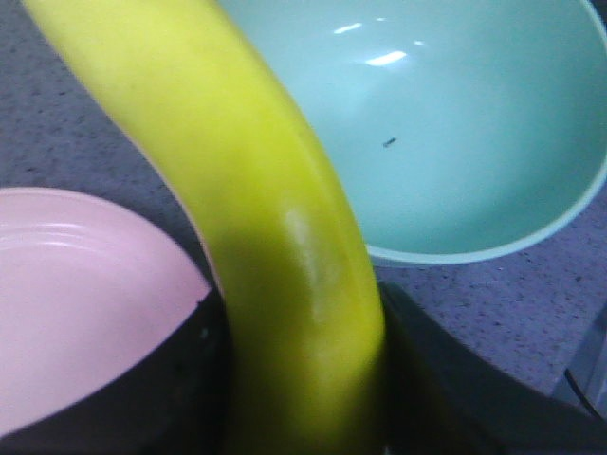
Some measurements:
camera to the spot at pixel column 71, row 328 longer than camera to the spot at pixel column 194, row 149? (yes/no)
Yes

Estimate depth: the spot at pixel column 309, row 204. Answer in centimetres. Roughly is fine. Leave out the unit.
8

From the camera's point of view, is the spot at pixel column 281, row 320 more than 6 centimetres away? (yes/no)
Yes

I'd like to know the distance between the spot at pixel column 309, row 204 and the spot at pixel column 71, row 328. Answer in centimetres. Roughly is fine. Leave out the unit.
19

